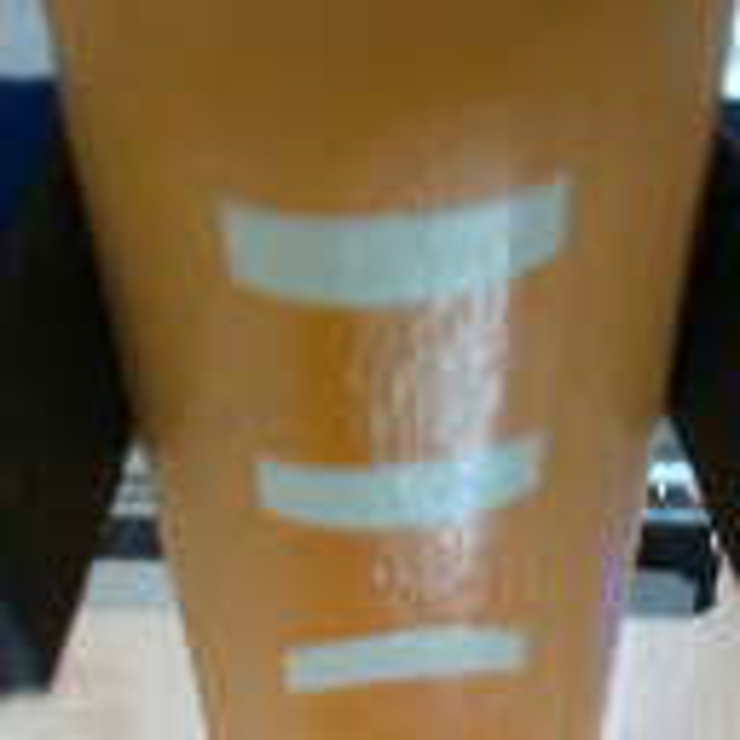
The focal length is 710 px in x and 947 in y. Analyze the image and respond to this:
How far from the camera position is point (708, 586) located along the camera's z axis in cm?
26.5

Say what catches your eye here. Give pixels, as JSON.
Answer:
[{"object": "bread", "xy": [407, 378]}]

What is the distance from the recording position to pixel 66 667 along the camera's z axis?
31.7cm
